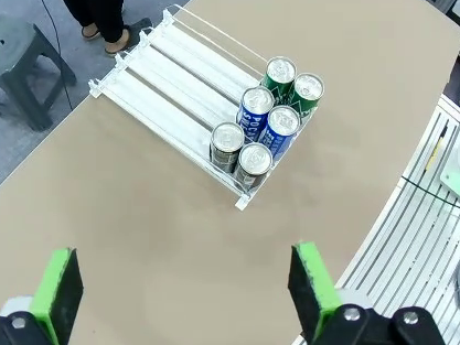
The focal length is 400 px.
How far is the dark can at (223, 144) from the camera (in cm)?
61.3
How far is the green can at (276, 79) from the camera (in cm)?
66.7
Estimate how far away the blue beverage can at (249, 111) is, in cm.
64.3
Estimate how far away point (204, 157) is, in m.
0.728
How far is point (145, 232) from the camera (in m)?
0.682
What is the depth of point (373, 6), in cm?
87.8
